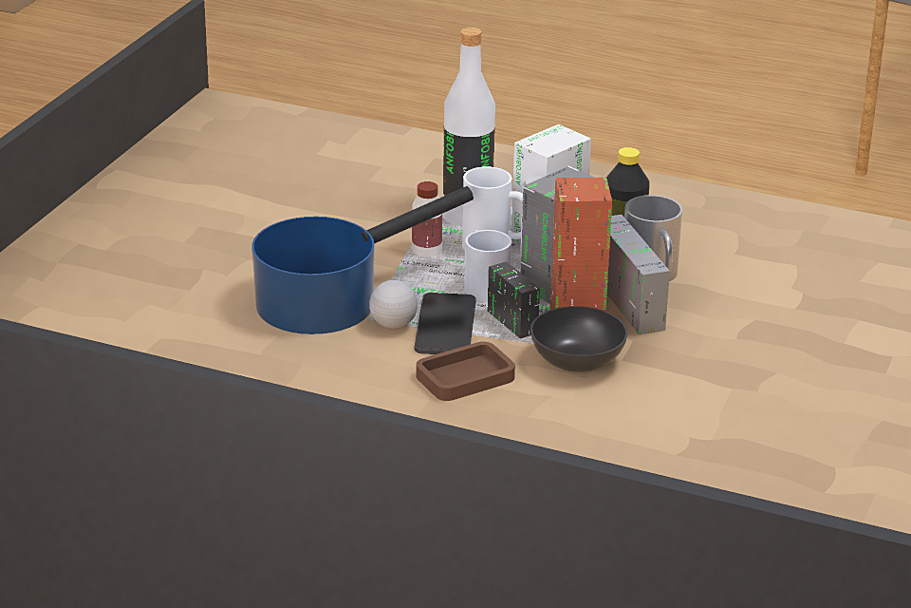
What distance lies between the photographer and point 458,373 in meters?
2.763

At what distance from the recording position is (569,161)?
301.6cm

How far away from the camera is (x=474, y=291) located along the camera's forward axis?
2934mm

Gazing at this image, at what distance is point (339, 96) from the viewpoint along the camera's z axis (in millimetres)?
5081

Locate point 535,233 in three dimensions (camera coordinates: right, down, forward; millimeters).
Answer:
(112, -99, 2901)

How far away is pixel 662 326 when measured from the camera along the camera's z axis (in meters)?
2.867

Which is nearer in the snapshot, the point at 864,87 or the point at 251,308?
the point at 251,308

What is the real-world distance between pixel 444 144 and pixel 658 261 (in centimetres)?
42.2

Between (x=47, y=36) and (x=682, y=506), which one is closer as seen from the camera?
(x=682, y=506)

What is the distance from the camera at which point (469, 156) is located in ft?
10.066

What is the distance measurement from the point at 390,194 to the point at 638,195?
0.425 meters

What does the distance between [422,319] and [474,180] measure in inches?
11.05

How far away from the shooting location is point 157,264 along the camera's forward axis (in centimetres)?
301.5

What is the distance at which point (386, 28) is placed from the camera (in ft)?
17.906

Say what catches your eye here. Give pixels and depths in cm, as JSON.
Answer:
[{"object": "box", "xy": [581, 242], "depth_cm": 279.3}, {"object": "bottle", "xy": [467, 122], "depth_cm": 304.0}]

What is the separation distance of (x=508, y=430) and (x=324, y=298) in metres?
0.345

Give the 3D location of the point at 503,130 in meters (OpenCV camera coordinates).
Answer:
(0.114, -0.412, 4.926)
